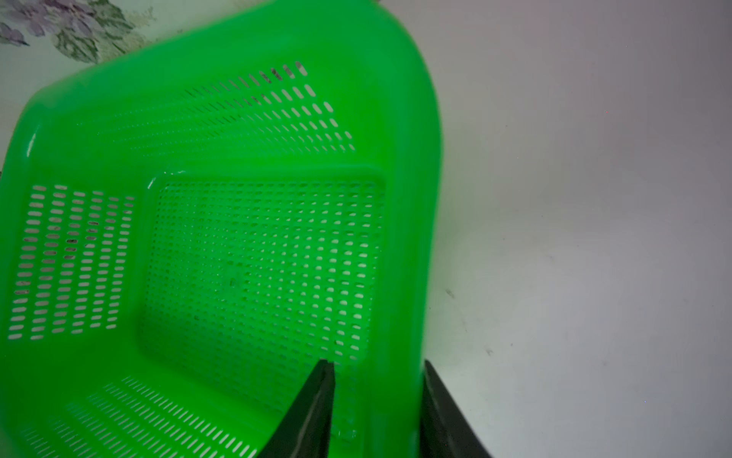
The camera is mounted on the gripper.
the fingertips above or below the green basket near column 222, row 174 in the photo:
below
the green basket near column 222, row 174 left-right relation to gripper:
left
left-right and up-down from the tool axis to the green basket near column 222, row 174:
left 139mm, up 22mm
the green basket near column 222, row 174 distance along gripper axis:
171mm
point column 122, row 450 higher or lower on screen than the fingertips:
lower
